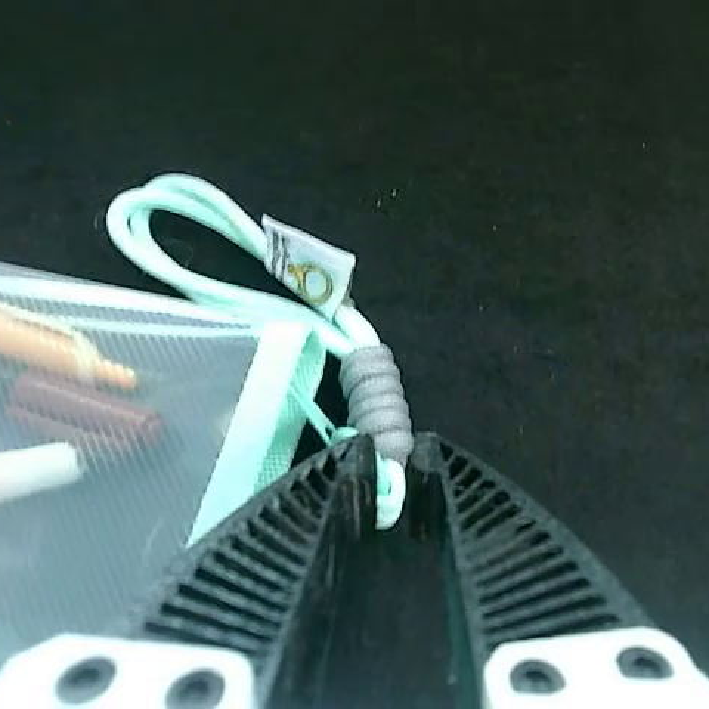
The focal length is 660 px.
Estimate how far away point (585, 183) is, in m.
0.229
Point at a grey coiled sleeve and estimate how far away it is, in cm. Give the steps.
Position in the image: (375, 390)
Edge pixels: (347, 416), (406, 401)
Span in pixels = sqrt((406 - 347)^2 + (416 - 401)^2) = 61 px
Actual span ≈ 1.5 cm
Distance = focal length * actual span / span in pixels = 660 * 1.5 / 61 = 16.2 cm
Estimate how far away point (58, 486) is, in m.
0.170
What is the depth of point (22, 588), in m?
0.162
